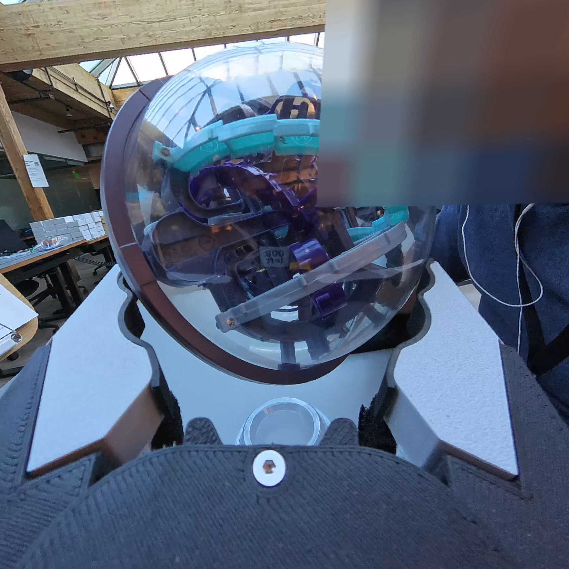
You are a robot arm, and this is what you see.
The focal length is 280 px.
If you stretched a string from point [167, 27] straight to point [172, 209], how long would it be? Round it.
4.8 m.

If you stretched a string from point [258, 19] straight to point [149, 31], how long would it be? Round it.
1.4 m.

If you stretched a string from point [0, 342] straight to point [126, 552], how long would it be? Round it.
0.4 m.

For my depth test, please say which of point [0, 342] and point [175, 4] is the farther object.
Point [175, 4].

